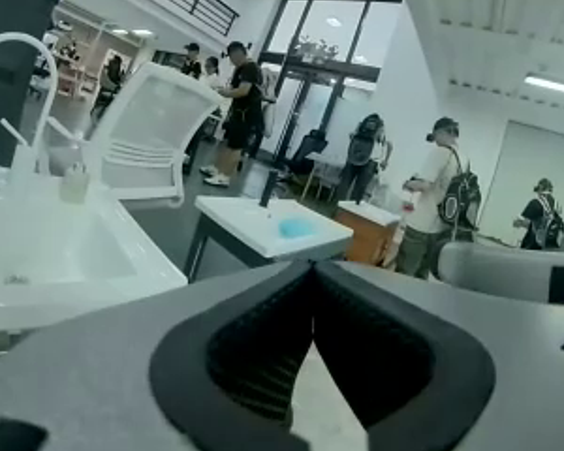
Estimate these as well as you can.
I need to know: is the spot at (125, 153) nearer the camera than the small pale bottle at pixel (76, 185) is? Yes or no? no
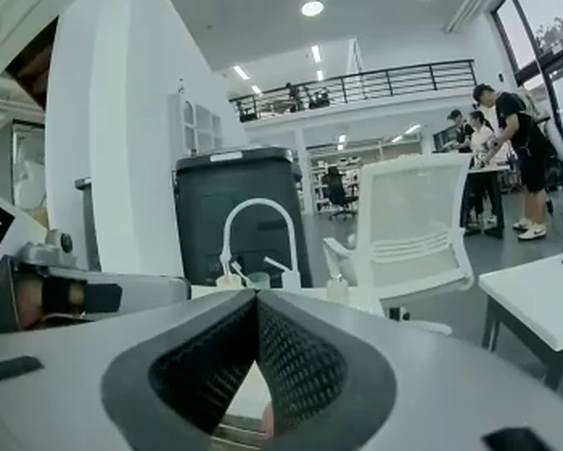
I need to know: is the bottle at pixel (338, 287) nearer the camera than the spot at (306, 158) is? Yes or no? yes
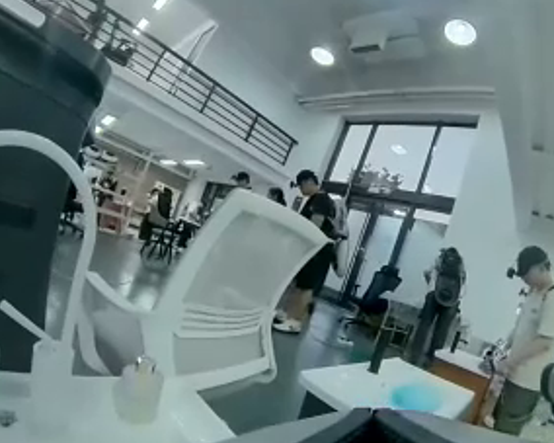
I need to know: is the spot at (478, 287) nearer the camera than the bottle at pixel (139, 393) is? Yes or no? no
